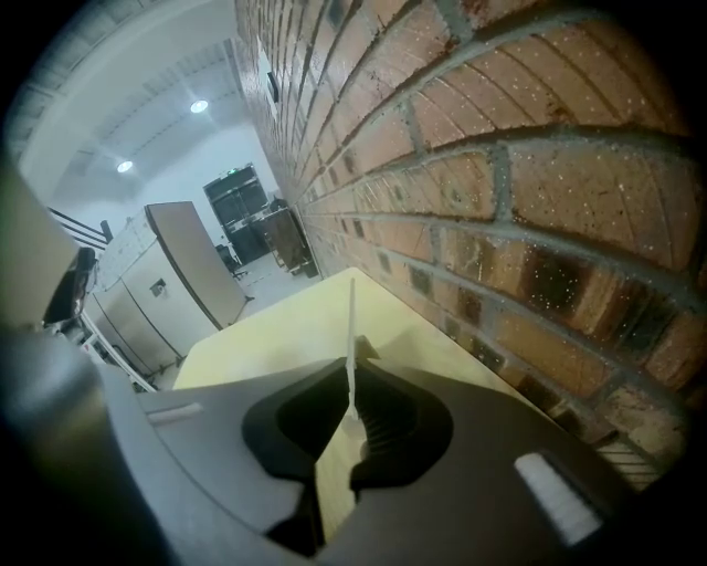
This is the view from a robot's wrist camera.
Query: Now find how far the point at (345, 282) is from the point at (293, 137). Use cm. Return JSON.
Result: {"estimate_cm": 53}
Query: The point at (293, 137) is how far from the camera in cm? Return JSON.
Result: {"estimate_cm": 46}
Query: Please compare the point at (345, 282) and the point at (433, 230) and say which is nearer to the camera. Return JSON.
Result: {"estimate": "point at (433, 230)"}
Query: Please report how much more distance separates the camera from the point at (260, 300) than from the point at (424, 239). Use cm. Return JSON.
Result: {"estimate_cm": 228}
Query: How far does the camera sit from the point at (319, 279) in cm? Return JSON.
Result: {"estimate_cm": 243}
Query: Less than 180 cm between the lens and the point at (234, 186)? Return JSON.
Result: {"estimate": false}
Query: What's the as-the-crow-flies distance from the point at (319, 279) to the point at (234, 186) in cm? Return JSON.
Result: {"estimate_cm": 471}
